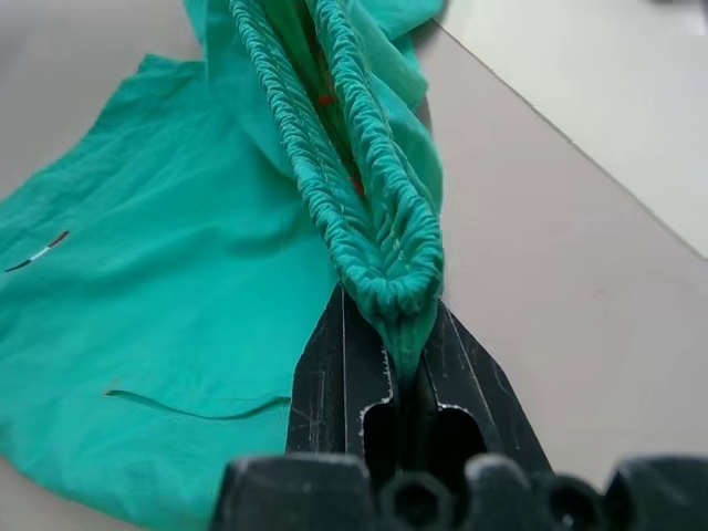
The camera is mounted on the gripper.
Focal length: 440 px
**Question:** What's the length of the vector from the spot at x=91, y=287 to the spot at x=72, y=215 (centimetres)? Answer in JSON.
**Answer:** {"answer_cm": 5.3}

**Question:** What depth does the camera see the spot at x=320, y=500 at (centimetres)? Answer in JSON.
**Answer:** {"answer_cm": 4.7}

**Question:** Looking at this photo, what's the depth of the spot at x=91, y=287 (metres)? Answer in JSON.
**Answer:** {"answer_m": 0.223}

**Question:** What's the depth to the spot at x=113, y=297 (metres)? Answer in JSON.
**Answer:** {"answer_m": 0.221}

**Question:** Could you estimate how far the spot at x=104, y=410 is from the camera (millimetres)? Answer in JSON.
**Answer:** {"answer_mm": 191}

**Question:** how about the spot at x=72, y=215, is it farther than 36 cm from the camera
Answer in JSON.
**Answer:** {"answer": false}

